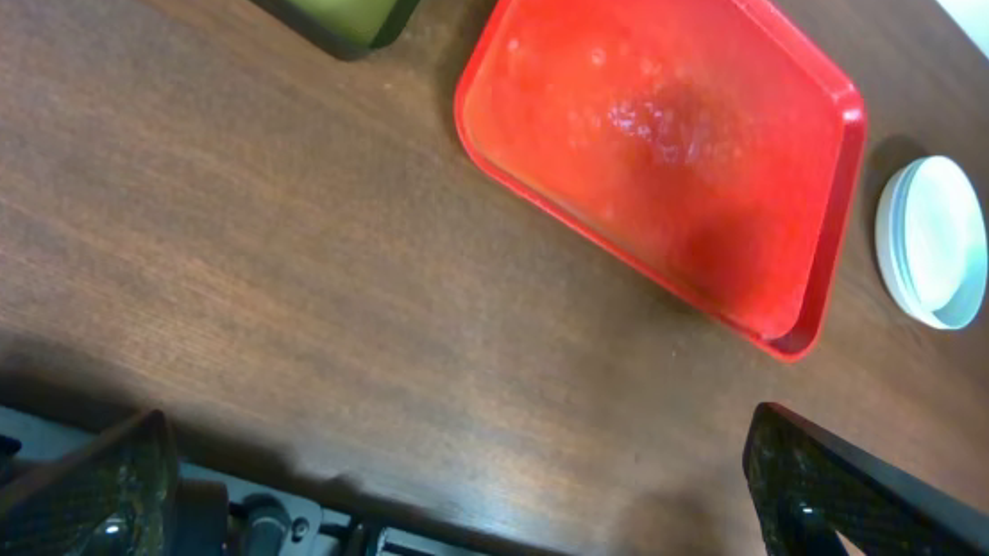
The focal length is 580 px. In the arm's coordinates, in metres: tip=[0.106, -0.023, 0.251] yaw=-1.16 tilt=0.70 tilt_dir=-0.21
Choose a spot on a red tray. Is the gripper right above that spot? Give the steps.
Red tray: pixel (660, 115)
Spot straight below the gripper: (257, 333)
Error right in the picture ≈ 0.310 m
Error up in the picture ≈ 0.174 m
Picture right, in the arm's axes = (cos(yaw), sin(yaw)) = (cos(-1.16), sin(-1.16)) = (0.399, -0.917)
Picture up, in the arm's axes = (-sin(yaw), cos(yaw)) = (0.917, 0.399)
Move = error right × picture right + error up × picture up = 0.310 × (0.399, -0.917) + 0.174 × (0.917, 0.399) = (0.283, -0.215) m
Goal = tip + move = (0.106, -0.023) + (0.283, -0.215) = (0.389, -0.238) m
Distance to move = √(0.283² + (-0.215)²) = 0.355 m
Lined up (within 0.02 m)? 0.355 ≥ 0.02, so no
